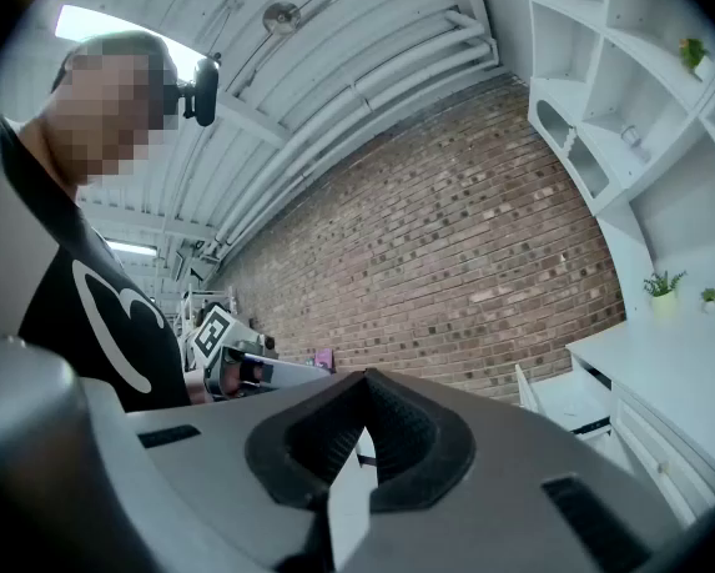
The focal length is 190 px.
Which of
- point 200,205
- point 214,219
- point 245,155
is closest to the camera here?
point 245,155

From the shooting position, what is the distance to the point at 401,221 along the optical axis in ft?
3.890

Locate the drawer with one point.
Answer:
(575, 402)

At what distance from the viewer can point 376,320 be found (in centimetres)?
126.2

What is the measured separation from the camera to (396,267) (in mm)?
1197

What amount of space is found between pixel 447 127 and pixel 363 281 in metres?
1.269

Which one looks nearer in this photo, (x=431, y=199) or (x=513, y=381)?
(x=513, y=381)

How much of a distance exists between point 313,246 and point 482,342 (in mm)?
1465

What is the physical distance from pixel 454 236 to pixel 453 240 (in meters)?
0.024

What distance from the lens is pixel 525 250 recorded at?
76.9cm

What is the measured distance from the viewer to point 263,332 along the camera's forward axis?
207.3cm

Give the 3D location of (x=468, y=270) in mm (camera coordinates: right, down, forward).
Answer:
(613, -86, 946)

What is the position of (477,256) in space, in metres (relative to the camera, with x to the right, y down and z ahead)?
(0.658, -0.160, 0.920)

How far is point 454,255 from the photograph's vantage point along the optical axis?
3.247 feet

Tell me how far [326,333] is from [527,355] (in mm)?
1360

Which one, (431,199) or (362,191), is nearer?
(431,199)

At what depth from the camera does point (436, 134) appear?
1.042 m

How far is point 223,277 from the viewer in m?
3.005
